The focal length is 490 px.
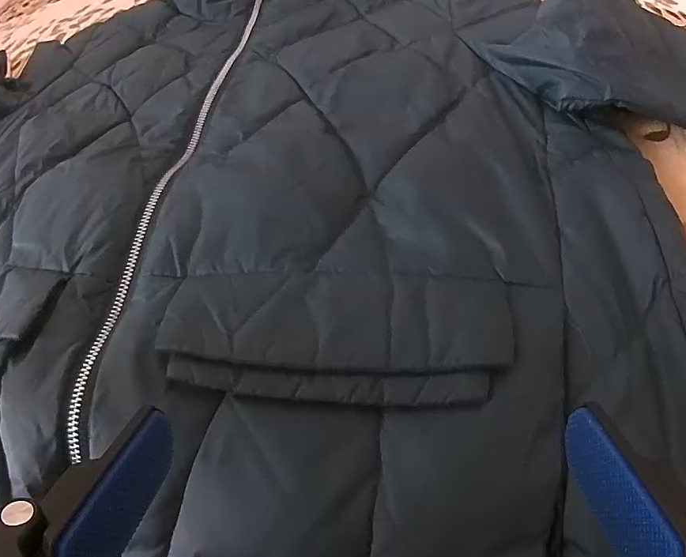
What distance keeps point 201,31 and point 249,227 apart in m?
0.272

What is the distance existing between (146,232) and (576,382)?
0.211 m

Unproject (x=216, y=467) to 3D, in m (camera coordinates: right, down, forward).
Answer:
(-0.047, 0.070, 0.168)

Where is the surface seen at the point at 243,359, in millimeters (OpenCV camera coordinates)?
(-37, 30, 178)

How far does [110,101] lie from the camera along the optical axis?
0.335 meters

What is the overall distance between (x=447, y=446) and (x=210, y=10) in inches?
16.60

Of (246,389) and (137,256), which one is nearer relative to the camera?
(246,389)

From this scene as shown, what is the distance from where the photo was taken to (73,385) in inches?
7.25

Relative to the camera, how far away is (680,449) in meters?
0.146

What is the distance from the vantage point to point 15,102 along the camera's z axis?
0.345 meters

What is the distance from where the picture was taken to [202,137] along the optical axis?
0.291 metres

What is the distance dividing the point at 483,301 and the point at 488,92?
0.156m

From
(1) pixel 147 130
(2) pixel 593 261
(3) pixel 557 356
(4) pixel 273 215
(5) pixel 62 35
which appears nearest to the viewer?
(3) pixel 557 356

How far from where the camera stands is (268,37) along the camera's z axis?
0.367 meters

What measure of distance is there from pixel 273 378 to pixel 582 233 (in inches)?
6.00

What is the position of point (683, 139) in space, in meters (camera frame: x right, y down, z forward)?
(0.231, -0.096, 0.264)

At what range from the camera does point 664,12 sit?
388 mm

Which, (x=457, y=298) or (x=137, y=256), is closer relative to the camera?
(x=457, y=298)

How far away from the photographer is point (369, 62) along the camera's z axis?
0.310 metres

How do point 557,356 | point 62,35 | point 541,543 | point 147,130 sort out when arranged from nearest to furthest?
point 541,543 → point 557,356 → point 147,130 → point 62,35

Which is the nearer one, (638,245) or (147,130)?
(638,245)

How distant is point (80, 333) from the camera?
0.200m

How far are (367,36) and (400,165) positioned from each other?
0.527 ft
